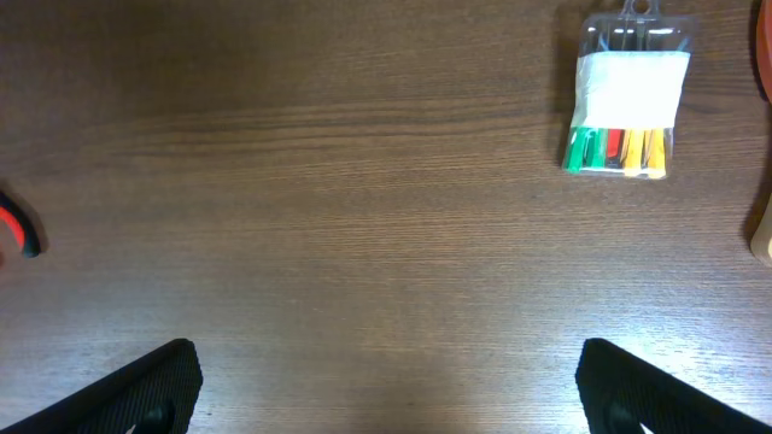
Going 19 cm along the direction the fingers point: short of the pliers still? Yes
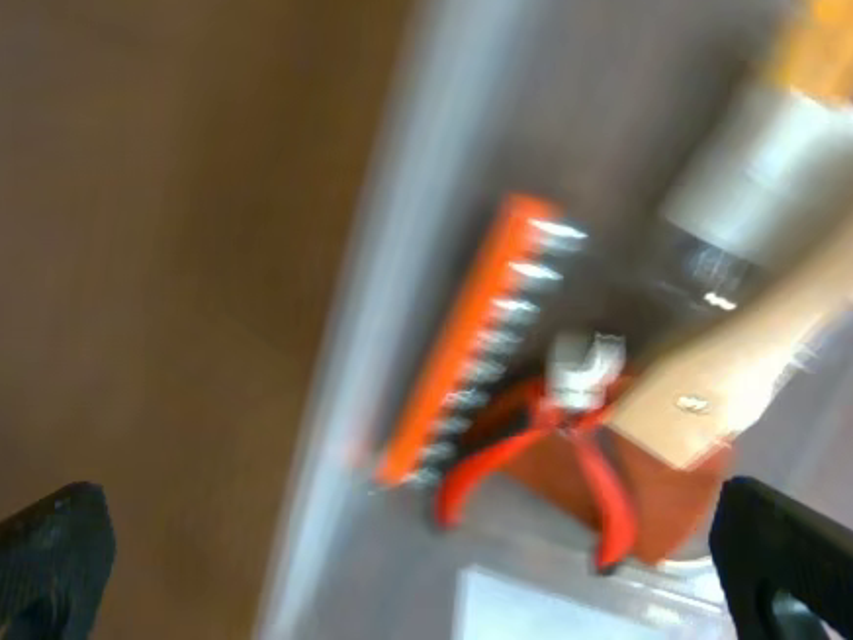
Going 20 cm along the direction the fingers point: short of the pliers still? No
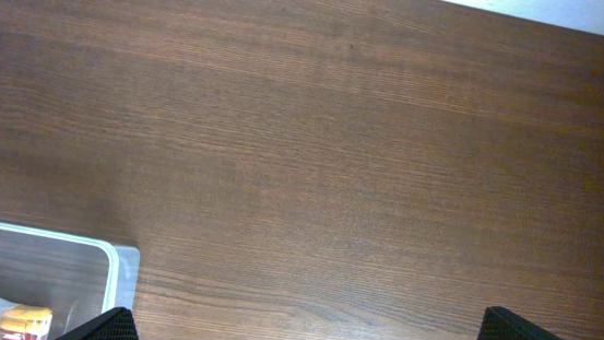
Going 19 cm along the direction the fingers point: short of the container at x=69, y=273 still? Yes
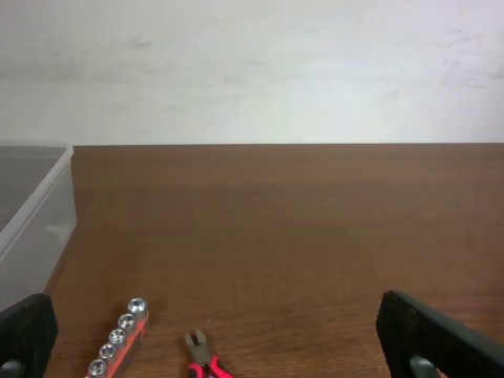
Going 6 cm along the direction the fingers point: short of the pliers still? Yes
